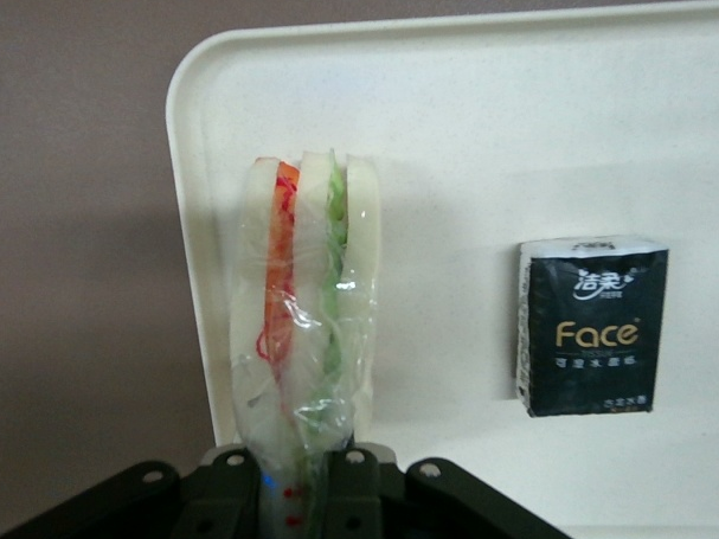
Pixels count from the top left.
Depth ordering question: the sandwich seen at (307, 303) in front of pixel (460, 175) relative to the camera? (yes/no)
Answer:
Yes
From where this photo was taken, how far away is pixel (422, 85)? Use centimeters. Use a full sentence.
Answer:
Pixel (422, 85) is at a depth of 18.9 centimeters.
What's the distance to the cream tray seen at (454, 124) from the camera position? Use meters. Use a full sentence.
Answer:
In camera coordinates, the cream tray seen at (454, 124) has a depth of 0.193 meters.
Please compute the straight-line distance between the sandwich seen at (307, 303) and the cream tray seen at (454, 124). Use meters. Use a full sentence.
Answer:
Between the sandwich seen at (307, 303) and the cream tray seen at (454, 124), the distance is 0.103 meters.
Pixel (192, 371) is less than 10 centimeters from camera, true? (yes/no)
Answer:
No
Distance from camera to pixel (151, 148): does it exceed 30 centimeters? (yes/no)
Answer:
No
